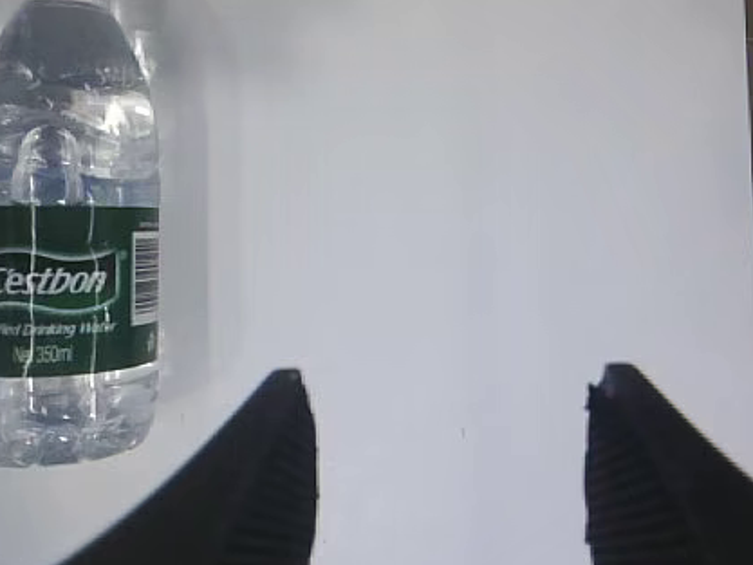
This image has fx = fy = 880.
(1) Sideways distance, fingertips to the bottle at pixel 62,172? Measure in inches. Reply in plain English.
Solution: Measured left/right from the fingertips, the bottle at pixel 62,172 sits 4.7 in left.
(2) How far must you still advance to be level with the bottle at pixel 62,172? Measure in inches. Reply in plain English.
Solution: Depth-wise, along the approach, the bottle at pixel 62,172 lies in front of the fingers by 6.5 in.
